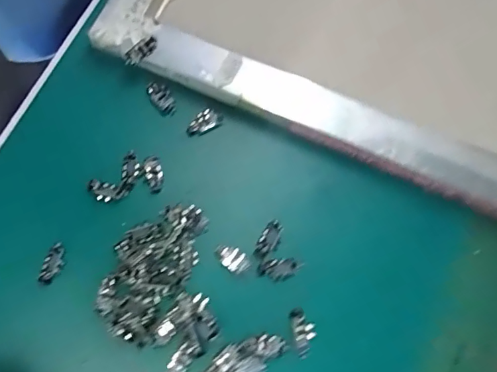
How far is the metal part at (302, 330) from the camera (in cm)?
29.7
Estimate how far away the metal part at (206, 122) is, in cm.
34.1
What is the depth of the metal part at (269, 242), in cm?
31.5
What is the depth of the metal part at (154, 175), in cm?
33.0
